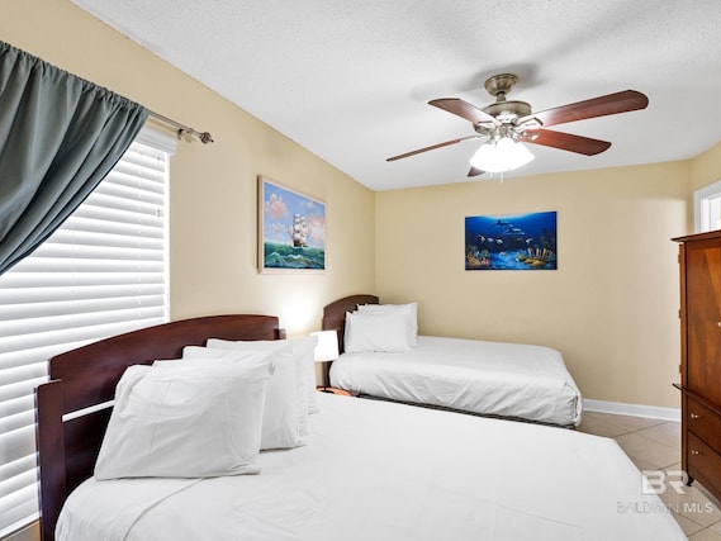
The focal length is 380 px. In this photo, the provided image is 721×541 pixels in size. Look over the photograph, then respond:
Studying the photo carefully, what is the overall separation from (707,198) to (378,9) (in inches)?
136

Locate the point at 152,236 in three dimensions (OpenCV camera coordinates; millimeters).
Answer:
(-1018, -167, 1791)

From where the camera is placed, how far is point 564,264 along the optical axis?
154 inches

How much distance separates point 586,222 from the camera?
386 centimetres

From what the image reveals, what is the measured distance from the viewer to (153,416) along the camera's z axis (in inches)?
52.9

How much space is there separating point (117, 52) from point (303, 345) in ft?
5.40

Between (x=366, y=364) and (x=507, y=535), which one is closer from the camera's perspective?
(x=507, y=535)

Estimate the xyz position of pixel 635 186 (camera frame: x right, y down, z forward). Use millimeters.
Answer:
(2617, -798, 3720)

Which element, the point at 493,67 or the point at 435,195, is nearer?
the point at 493,67

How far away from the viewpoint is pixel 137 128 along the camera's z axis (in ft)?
5.02

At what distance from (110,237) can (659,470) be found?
145 inches

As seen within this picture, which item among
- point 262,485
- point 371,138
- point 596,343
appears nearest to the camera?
point 262,485

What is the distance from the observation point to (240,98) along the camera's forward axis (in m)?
2.22

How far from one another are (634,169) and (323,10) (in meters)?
3.54

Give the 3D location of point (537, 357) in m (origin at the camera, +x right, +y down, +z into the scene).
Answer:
(1.50, 0.74, 3.26)

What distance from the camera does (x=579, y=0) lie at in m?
1.49

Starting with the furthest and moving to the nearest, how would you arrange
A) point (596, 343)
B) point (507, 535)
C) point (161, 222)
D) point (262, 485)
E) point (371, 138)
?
1. point (596, 343)
2. point (371, 138)
3. point (161, 222)
4. point (262, 485)
5. point (507, 535)

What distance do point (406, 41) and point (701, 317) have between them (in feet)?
7.81

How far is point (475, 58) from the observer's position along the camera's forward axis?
1.87 m

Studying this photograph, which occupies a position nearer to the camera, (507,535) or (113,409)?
(507,535)

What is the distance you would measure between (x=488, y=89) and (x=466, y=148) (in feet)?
3.55

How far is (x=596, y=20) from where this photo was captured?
5.29ft

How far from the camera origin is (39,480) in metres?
1.26
